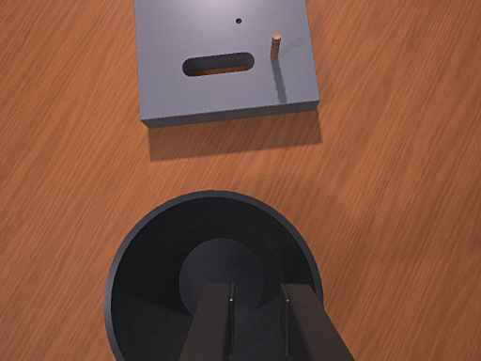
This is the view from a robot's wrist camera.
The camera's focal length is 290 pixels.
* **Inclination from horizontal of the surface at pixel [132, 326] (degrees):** 64°
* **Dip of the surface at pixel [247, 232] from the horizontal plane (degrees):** 57°
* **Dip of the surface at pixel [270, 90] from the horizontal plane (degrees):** 0°
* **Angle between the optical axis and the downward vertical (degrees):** 8°
